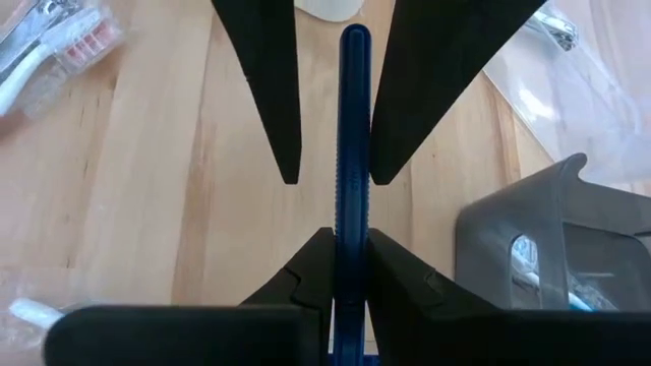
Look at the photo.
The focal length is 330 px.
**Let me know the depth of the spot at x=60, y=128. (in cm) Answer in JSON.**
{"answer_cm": 17.4}

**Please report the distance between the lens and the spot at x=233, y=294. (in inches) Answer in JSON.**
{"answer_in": 6.8}

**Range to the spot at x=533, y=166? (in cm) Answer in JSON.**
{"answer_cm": 25.0}

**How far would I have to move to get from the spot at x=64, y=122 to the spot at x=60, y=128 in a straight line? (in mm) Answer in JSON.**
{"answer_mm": 4}

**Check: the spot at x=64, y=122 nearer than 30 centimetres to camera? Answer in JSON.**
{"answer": true}

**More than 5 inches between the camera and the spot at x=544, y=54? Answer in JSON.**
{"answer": true}

